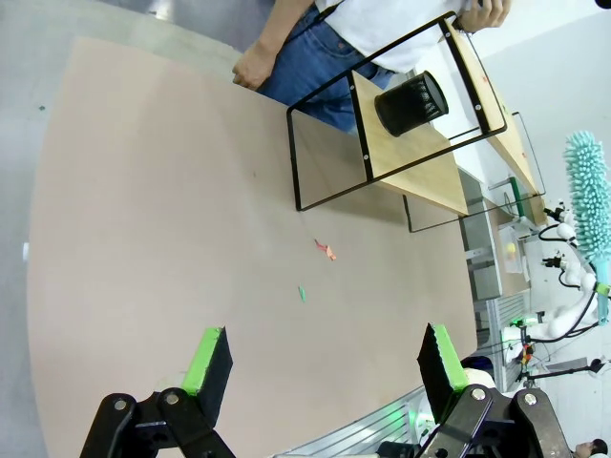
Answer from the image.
Say the depth of the spot at (516, 253). Answer in a sentence.
Answer:
It's 2.195 m away.
camera to the spot at (491, 63) distance pls
Answer in a sentence.
Answer:
That's 2.193 m.
how far apart the spot at (491, 63) and the spot at (516, 253)
Tell me briefly.
Answer:
Straight line: 1.472 m.
Find the distance between the spot at (175, 289) and the camera. Tell me briefly.
Answer:
Depth: 0.407 m.
